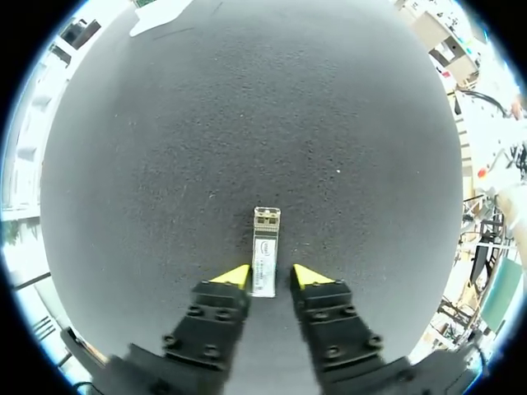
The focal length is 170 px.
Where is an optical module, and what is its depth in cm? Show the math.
Location: (265, 242)
Edge pixels: (252, 251), (276, 252)
Size in pixels = sqrt((276 - 252)^2 + (252 - 251)^2) = 24 px
Real size: about 1.4 cm
Distance from the camera = focal length * real size / size in pixels = 170 * 1.4 / 24 = 9.9 cm
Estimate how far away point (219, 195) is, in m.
0.102
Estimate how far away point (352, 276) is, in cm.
10.7
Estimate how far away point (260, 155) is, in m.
0.103
